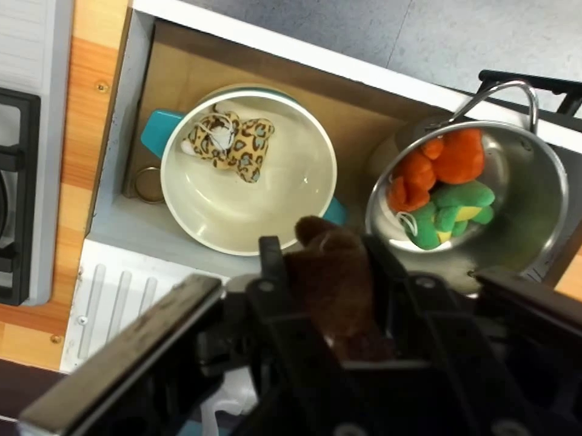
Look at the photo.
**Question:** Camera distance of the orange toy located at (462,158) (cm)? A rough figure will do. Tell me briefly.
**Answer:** The orange toy located at (462,158) has a depth from the camera of 31 cm.

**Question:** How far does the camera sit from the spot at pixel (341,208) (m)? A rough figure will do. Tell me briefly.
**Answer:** The range from the camera to the spot at pixel (341,208) is 0.33 m.

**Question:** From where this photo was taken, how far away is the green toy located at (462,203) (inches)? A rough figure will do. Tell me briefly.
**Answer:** The distance between the lens and the green toy located at (462,203) is 13 in.

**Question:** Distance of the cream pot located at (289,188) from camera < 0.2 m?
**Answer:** no

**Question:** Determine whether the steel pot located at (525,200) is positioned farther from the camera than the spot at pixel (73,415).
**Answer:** yes

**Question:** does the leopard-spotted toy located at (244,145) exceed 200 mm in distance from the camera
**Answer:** yes

